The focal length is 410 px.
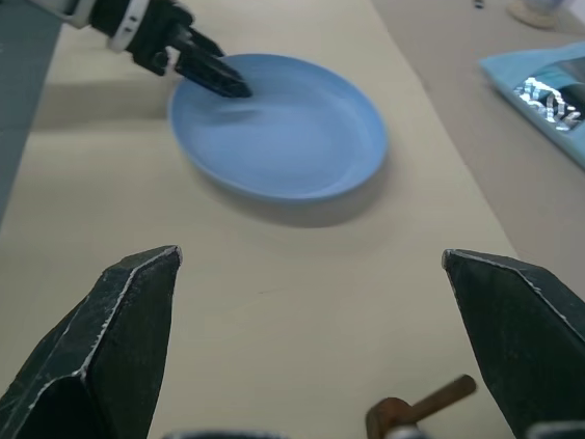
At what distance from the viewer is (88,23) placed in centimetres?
31.9

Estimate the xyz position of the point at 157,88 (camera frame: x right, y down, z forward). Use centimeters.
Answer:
(-13.0, -12.6, 39.1)

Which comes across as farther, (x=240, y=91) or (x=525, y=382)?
(x=240, y=91)

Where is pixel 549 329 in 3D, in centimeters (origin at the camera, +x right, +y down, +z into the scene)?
(4.2, 1.8, 6.8)

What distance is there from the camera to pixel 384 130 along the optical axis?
389mm

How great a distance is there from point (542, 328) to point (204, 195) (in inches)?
11.06

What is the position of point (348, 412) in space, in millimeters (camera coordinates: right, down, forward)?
(33, 115, 246)

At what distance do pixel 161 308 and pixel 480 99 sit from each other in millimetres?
507

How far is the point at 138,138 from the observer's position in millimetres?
350

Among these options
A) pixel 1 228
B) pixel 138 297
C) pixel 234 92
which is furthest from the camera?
pixel 234 92

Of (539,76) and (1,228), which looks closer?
(1,228)

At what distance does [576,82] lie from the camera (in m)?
0.47

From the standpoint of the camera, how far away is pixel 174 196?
0.32 metres

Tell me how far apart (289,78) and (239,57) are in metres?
0.06

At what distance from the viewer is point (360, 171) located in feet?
1.20

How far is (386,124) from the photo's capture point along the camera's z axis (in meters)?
0.43

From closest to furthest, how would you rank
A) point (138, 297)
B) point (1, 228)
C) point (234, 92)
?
point (138, 297)
point (1, 228)
point (234, 92)

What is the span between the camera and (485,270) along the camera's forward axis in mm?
86

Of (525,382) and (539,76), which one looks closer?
(525,382)

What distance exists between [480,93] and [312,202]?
30.4cm

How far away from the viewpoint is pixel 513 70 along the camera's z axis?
48.3cm

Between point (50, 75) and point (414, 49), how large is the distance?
42.6 cm

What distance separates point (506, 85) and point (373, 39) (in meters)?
0.17
